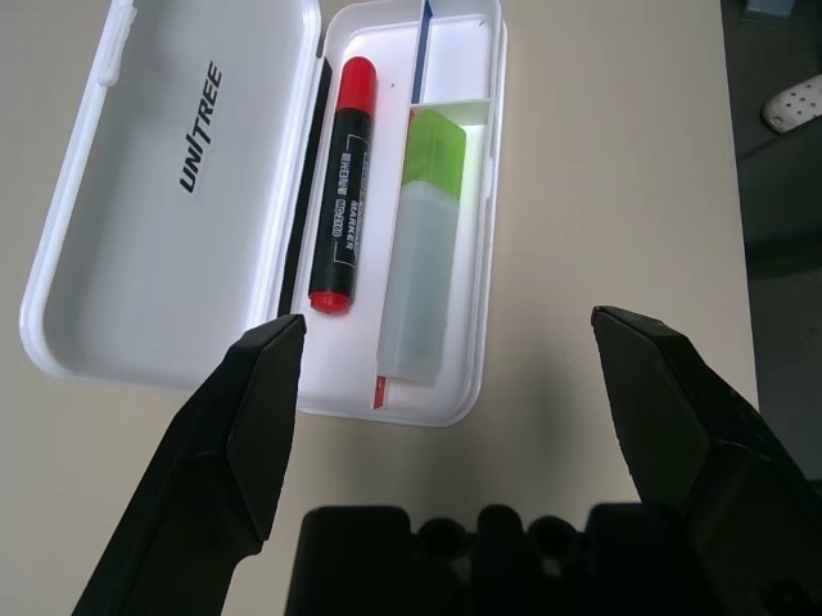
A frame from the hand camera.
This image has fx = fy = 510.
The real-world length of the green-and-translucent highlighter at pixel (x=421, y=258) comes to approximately 116 millimeters.
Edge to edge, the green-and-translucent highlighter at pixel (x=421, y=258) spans 26 millimeters.
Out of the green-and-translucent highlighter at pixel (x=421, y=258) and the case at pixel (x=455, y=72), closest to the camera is the green-and-translucent highlighter.
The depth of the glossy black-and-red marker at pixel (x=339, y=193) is 218 millimeters.
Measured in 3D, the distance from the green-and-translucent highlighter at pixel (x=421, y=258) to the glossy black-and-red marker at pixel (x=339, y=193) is 50 millimeters.
